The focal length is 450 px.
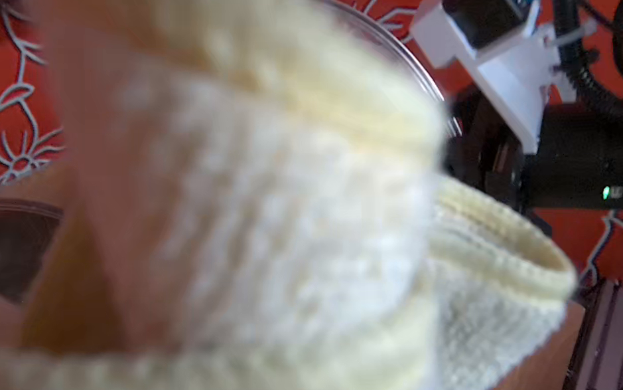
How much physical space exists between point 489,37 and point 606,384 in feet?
1.731

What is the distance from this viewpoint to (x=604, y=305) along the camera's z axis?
0.692 metres

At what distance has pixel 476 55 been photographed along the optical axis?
0.800ft

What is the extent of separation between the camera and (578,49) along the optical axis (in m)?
0.237

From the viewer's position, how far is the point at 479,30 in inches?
9.46

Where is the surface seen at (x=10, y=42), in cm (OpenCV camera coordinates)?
(-38.1, -18.1, 53.0)

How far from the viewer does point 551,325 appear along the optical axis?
8.9 cm

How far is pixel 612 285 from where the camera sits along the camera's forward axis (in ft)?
2.391

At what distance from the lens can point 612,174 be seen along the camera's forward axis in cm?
26.5

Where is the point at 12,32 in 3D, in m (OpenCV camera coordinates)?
(-0.375, -0.191, 0.527)

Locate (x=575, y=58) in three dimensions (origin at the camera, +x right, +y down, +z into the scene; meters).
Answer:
(0.121, -0.058, 0.239)

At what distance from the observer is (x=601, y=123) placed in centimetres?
27.1

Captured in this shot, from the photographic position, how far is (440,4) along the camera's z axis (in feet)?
0.785
